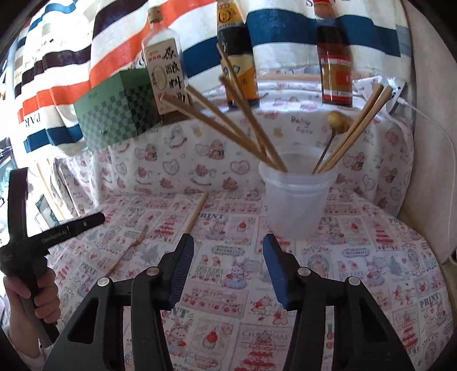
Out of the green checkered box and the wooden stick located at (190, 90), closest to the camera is the wooden stick.
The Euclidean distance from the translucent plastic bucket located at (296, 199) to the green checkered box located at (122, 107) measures 12.2in.
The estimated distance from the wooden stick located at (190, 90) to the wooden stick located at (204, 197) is 8.6in.
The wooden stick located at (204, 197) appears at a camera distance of 13.2in.
